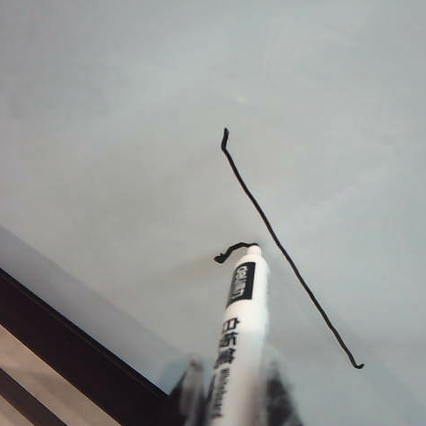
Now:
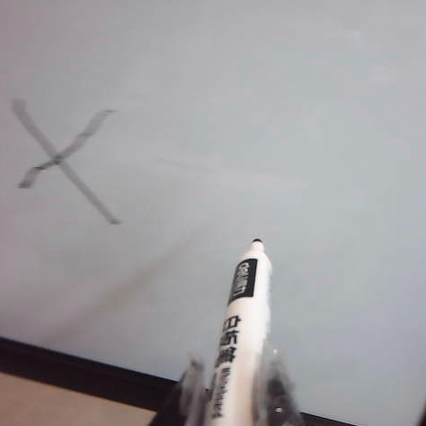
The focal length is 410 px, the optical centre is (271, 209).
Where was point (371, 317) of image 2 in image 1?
out of view
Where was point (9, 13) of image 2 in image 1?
out of view
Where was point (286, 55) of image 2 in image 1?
out of view
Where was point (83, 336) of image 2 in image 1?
out of view
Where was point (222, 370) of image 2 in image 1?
on the gripper
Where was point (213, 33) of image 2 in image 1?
out of view
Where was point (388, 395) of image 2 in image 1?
out of view
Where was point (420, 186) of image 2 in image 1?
out of view
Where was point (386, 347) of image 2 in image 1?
out of view
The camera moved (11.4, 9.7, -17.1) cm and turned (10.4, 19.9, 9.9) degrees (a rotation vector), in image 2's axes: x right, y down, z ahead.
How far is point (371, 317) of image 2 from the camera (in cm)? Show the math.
Same point in image 1: out of view, so can't triangulate
Depth ~ 35.0 cm
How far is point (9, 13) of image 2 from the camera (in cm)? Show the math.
Same point in image 1: out of view, so can't triangulate
Depth ~ 31.9 cm
